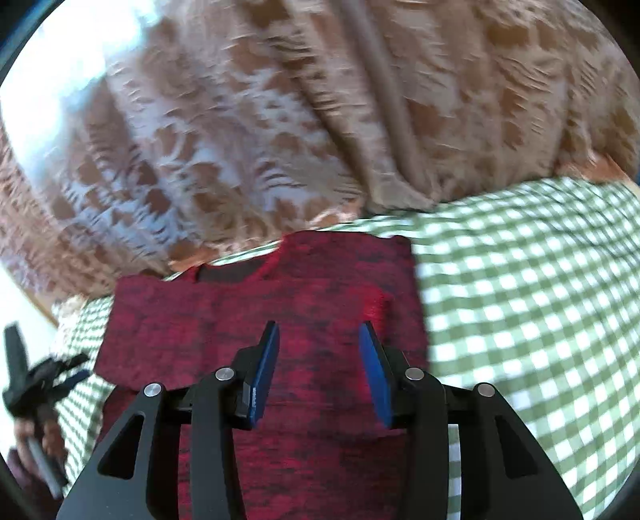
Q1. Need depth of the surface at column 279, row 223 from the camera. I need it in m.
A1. 0.389 m

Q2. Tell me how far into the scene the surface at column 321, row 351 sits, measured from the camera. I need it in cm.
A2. 16.3 cm

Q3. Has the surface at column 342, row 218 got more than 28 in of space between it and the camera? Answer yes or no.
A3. no

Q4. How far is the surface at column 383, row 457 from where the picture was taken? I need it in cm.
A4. 11.9 cm

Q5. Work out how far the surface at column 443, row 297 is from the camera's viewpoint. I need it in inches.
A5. 8.0 in

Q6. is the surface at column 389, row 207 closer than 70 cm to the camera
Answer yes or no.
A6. yes

